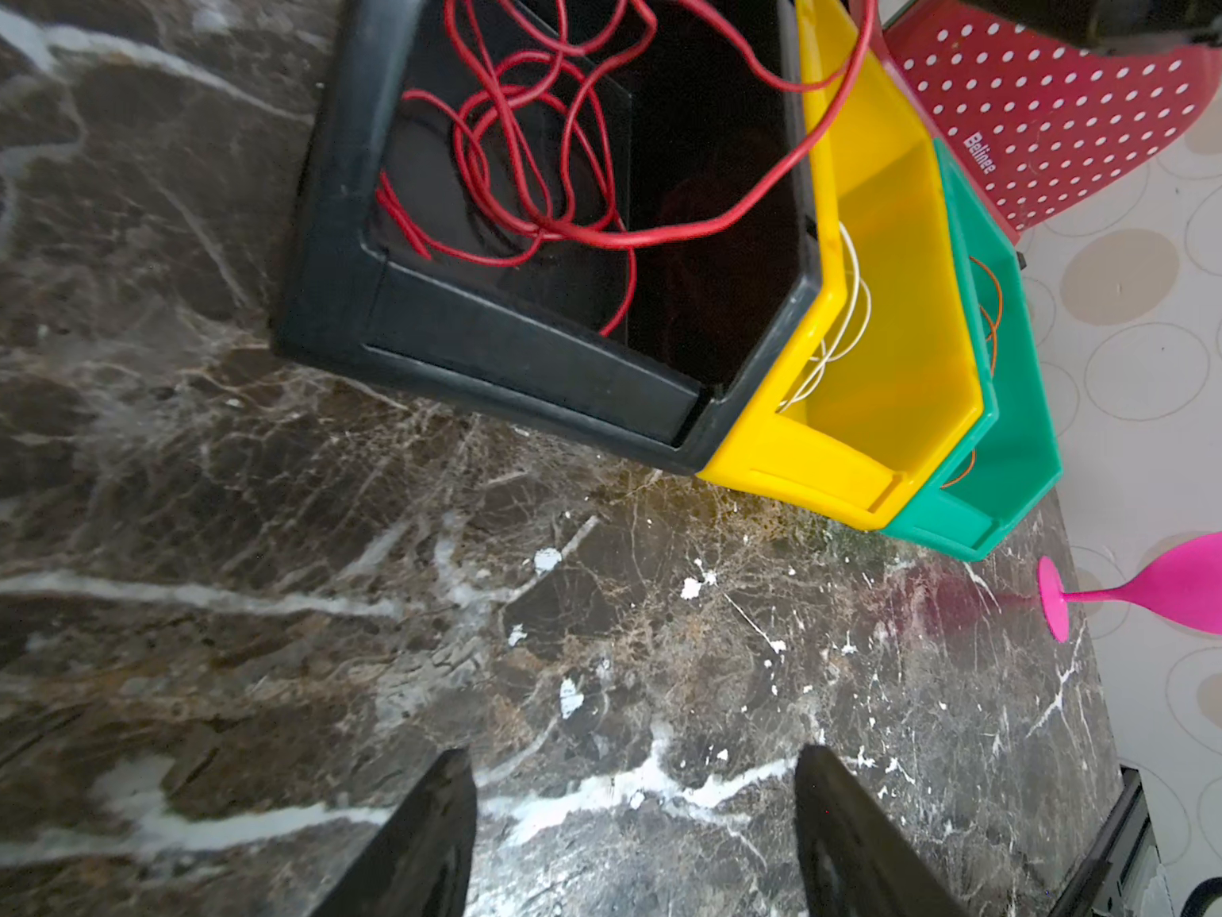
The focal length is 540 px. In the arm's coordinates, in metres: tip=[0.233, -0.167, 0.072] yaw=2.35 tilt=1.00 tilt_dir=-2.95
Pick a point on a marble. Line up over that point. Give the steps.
Marble: at (240, 580)
Going straight down, the gripper lands at: (477, 740)
Offset right in the image ≈ -0.057 m
Offset up in the image ≈ 0.034 m
Image right, in the arm's axes = (cos(yaw), sin(yaw)) = (cos(2.35), sin(2.35)) = (-0.703, 0.711)
Image up, in the arm's axes = (-sin(yaw), cos(yaw)) = (-0.711, -0.703)
Move = offset right × image right + offset up × image up = -0.057 × (-0.703, 0.711) + 0.034 × (-0.711, -0.703) = (0.016, -0.064) m
Target = tip + move = (0.233, -0.167) + (0.016, -0.064) = (0.249, -0.231) m
Length of the move = √(0.016² + (-0.064)²) = 0.066 m
Already lined up (within 0.02 m)? 0.066 ≥ 0.02, so no
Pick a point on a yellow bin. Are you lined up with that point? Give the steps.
Yellow bin: at (870, 394)
Going straight down, the gripper lands at: (477, 740)
Offset right in the image ≈ 0.165 m
Offset up in the image ≈ 0.129 m
Image right, in the arm's axes = (cos(yaw), sin(yaw)) = (cos(2.35), sin(2.35)) = (-0.703, 0.711)
Image up, in the arm's axes = (-sin(yaw), cos(yaw)) = (-0.711, -0.703)
Move = offset right × image right + offset up × image up = 0.165 × (-0.703, 0.711) + 0.129 × (-0.711, -0.703) = (-0.208, 0.027) m
Target = tip + move = (0.233, -0.167) + (-0.208, 0.027) = (0.025, -0.140) m
Length of the move = √((-0.208)² + 0.027²) = 0.210 m
Lined up (within 0.02 m)? 0.210 ≥ 0.02, so no
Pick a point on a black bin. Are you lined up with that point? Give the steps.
Black bin: at (474, 335)
Going straight down, the gripper lands at: (477, 740)
Offset right in the image ≈ -0.027 m
Offset up in the image ≈ 0.085 m
Image right, in the arm's axes = (cos(yaw), sin(yaw)) = (cos(2.35), sin(2.35)) = (-0.703, 0.711)
Image up, in the arm's axes = (-sin(yaw), cos(yaw)) = (-0.711, -0.703)
Move = offset right × image right + offset up × image up = -0.027 × (-0.703, 0.711) + 0.085 × (-0.711, -0.703) = (-0.041, -0.079) m
Target = tip + move = (0.233, -0.167) + (-0.041, -0.079) = (0.192, -0.246) m
Length of the move = √((-0.041)² + (-0.079)²) = 0.089 m
Lined up (within 0.02 m)? 0.089 ≥ 0.02, so no
